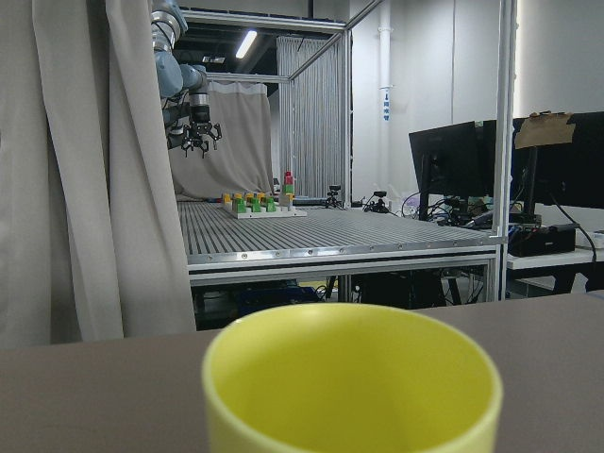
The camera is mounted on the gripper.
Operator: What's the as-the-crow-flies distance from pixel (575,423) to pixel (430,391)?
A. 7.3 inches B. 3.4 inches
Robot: A
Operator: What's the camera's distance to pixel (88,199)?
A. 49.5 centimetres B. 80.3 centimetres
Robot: B
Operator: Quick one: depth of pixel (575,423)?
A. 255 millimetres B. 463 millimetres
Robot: A
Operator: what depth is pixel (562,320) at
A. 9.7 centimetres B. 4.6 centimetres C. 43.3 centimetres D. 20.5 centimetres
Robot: C
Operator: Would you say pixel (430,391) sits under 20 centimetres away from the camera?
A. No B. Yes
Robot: B
